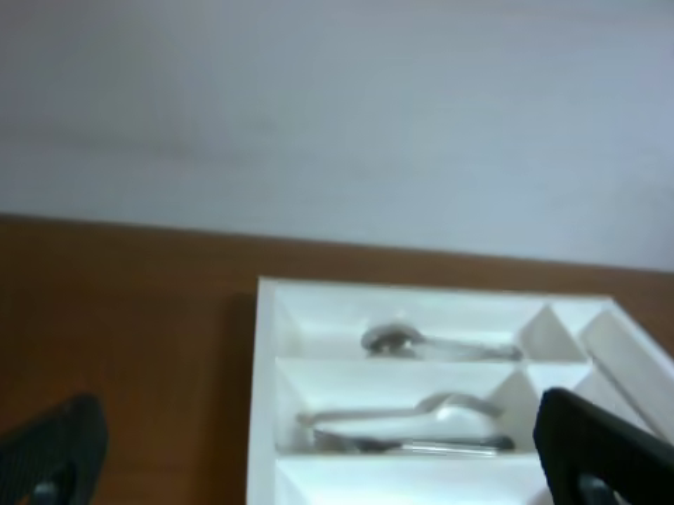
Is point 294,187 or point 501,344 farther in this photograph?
point 294,187

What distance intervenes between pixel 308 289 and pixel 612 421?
433 mm

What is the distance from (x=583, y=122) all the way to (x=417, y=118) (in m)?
0.23

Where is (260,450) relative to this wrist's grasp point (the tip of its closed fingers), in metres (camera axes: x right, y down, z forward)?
(-0.052, 0.109, 0.230)

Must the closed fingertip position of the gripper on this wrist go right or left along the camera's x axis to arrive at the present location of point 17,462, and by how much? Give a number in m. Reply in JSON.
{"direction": "left", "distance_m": 0.046}

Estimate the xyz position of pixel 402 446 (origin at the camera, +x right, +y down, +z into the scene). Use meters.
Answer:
(0.057, 0.172, 0.402)

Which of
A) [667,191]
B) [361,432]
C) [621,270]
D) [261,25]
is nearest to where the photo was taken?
[361,432]

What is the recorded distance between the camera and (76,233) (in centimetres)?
62.5

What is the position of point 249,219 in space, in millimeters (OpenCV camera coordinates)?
(-132, -49, 682)

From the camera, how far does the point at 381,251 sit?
70.1 cm

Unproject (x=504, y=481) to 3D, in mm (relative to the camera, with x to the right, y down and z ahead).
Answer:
(131, 180, 358)

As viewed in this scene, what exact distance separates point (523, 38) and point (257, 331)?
0.49m

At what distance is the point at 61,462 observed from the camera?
78 mm

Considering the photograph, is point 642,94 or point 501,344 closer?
point 501,344

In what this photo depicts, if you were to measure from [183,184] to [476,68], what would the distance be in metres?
0.43

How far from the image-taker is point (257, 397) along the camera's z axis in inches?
14.39

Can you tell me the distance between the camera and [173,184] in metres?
0.65

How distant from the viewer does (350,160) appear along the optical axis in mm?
649

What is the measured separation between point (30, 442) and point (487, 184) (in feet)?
2.23

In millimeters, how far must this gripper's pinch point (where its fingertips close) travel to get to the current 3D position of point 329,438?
337

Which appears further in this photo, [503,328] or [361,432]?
[503,328]

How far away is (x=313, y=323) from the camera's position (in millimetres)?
521

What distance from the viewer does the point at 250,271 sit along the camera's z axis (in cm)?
60.7

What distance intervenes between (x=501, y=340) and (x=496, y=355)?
36mm

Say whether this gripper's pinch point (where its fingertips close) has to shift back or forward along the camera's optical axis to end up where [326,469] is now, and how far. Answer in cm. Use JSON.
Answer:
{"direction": "forward", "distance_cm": 23.6}

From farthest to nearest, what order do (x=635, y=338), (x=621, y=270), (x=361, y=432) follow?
(x=621, y=270), (x=635, y=338), (x=361, y=432)

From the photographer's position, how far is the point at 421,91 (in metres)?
0.61
